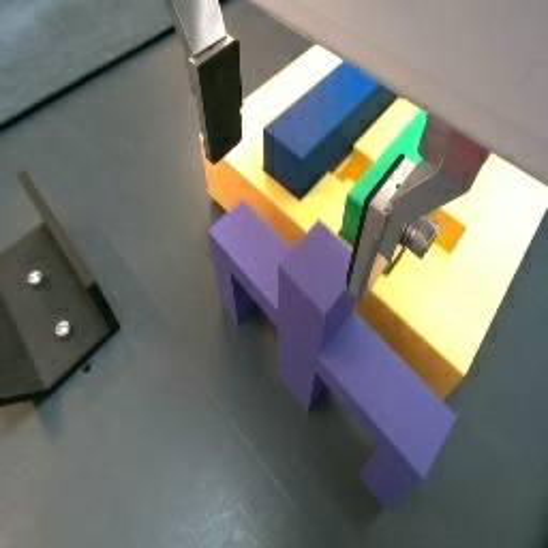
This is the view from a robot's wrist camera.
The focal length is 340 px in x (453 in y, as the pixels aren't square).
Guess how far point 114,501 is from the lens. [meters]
0.21 meters.

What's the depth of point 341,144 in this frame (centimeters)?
26 centimeters.

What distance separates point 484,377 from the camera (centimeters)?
24 centimeters.

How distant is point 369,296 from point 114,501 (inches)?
7 inches.

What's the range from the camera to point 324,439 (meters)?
0.22 meters.

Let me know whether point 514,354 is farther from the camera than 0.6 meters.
Nope.

